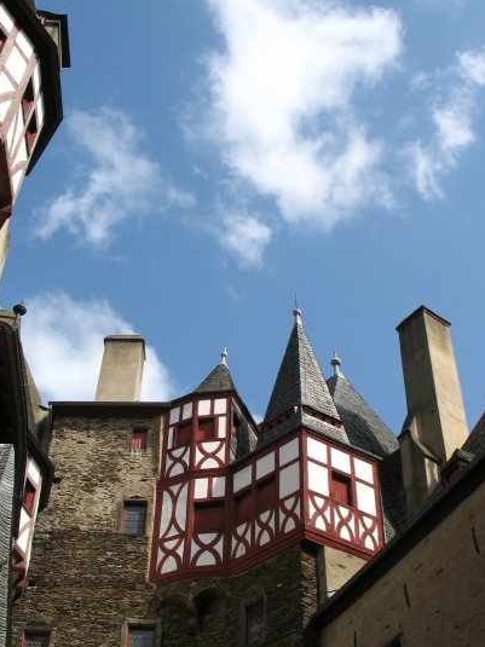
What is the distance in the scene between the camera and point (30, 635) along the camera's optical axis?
20.2 meters

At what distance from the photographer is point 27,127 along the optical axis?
15409mm

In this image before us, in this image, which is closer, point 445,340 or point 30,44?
point 30,44

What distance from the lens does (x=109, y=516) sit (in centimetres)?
2283

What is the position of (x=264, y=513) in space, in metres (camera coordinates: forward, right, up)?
(21.37, 0.50, -4.31)

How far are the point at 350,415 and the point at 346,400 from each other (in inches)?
59.7

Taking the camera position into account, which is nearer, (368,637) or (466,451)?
(368,637)

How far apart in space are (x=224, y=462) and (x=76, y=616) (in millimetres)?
5213

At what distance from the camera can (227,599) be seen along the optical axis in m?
20.5

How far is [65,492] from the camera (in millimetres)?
23181

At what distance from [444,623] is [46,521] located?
1148 cm

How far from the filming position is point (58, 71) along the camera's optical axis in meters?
16.3

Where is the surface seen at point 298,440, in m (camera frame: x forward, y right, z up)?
(22.09, 1.31, -2.75)

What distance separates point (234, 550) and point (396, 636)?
687 cm

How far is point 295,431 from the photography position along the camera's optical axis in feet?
73.0

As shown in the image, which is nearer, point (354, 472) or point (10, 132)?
point (10, 132)

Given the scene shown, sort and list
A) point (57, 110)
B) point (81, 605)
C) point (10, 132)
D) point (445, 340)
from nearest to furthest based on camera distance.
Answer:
point (10, 132) → point (57, 110) → point (81, 605) → point (445, 340)

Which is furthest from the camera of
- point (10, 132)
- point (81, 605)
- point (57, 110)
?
point (81, 605)

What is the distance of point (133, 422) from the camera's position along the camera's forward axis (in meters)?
25.2

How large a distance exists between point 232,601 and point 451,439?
6.63 m

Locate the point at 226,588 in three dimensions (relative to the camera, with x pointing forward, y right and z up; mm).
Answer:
(20658, -342, -5802)

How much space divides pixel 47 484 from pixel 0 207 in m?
8.29

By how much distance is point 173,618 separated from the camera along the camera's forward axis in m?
20.8
